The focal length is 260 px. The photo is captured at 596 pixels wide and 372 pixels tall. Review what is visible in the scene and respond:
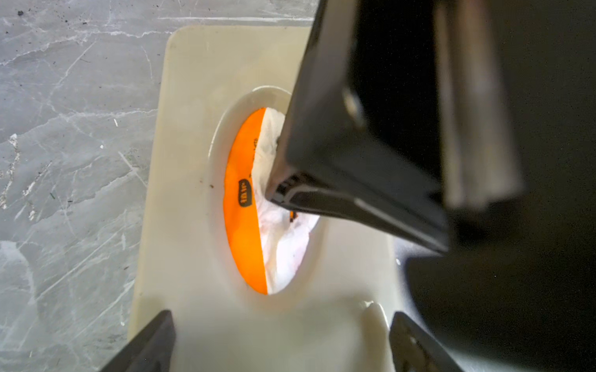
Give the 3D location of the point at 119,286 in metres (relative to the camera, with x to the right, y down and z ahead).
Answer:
(-0.131, 0.068, 0.185)

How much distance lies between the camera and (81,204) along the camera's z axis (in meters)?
0.196

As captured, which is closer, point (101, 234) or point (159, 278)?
point (159, 278)

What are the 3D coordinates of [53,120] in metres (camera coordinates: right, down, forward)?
(-0.214, -0.054, 0.211)

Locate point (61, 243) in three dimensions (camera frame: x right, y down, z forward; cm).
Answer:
(-17.9, 4.1, 18.8)

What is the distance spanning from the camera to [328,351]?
10.2 centimetres

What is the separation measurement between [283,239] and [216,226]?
0.029 m

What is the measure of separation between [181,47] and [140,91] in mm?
135

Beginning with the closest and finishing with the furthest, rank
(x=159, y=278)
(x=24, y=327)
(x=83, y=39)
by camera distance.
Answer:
(x=159, y=278) → (x=24, y=327) → (x=83, y=39)

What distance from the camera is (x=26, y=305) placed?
0.175 m

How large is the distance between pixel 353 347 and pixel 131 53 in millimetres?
286

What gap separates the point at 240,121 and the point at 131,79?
17.9 centimetres

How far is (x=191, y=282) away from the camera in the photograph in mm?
102

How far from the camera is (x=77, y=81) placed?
223 millimetres

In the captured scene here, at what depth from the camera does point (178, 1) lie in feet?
0.847

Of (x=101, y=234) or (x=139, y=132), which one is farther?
(x=139, y=132)

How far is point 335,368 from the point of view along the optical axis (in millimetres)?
101

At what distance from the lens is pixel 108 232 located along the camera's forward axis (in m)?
0.193

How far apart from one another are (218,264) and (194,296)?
14mm

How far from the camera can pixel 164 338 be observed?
0.282 ft

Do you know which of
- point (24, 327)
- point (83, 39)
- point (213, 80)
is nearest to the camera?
point (213, 80)

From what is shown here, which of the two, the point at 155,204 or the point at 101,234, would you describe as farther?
the point at 101,234

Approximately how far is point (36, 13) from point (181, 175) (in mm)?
294
